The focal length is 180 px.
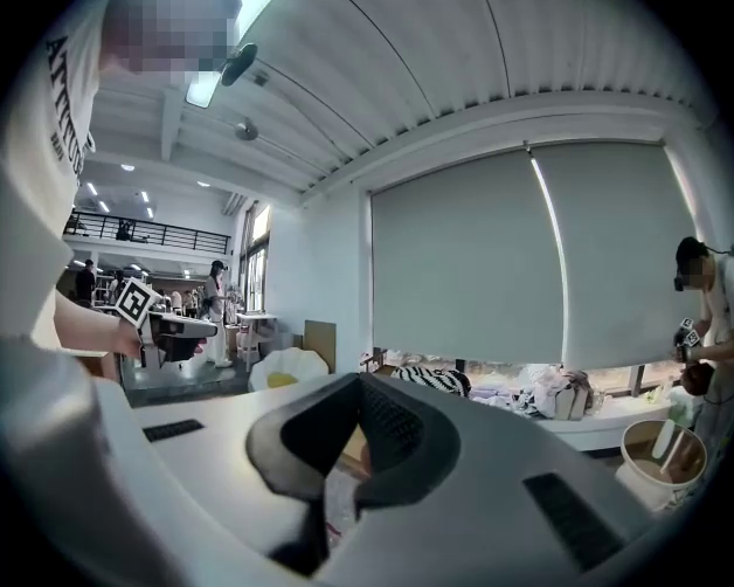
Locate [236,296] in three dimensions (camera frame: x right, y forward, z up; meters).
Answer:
(-4.205, 4.939, -0.110)

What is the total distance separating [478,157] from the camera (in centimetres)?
123.4

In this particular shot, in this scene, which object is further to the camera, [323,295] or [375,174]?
[323,295]

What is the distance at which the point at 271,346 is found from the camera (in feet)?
7.922

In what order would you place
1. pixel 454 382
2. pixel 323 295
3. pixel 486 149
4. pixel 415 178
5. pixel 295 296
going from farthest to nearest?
pixel 295 296
pixel 323 295
pixel 415 178
pixel 486 149
pixel 454 382

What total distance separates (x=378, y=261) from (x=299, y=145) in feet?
5.153

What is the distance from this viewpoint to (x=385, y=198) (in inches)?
73.69

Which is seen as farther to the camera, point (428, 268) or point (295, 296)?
point (295, 296)

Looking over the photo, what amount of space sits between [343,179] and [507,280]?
200.5 centimetres

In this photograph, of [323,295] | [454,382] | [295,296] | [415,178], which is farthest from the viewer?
[295,296]

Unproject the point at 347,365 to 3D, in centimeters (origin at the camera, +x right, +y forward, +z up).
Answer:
(-20.8, 186.2, -79.0)

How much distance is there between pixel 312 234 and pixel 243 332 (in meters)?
1.870

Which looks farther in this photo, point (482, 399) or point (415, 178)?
point (415, 178)

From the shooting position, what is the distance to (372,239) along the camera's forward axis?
1.967 m

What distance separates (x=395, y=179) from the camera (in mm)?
1744

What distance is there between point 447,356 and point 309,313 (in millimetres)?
1744

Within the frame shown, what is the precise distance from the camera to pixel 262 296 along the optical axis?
3.986 meters

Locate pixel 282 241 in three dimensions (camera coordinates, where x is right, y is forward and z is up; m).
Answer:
(-1.520, 2.920, 0.935)

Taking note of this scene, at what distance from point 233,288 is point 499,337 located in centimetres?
660.8

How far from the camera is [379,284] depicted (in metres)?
1.895

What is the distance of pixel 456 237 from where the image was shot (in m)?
1.416

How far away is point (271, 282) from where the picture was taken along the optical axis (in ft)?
10.240

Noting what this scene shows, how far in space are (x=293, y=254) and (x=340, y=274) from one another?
1.157 meters
